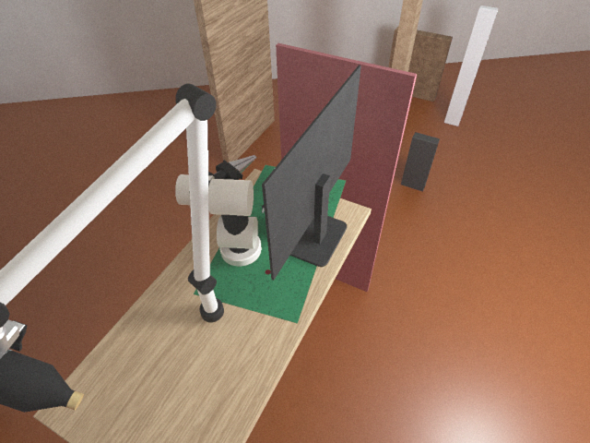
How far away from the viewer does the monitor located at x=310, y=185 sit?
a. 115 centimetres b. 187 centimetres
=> a.
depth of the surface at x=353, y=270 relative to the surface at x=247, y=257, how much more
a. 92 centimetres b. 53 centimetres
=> a.
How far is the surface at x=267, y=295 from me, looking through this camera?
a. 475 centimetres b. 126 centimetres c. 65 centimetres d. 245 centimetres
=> b.
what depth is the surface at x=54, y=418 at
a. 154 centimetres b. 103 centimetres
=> b.
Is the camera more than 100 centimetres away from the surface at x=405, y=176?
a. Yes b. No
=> a.
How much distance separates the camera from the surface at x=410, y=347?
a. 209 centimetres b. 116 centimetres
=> a.
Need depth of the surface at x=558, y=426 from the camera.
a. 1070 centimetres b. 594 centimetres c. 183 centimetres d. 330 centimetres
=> c.
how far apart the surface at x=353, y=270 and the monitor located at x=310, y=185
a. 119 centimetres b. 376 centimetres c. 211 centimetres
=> a.
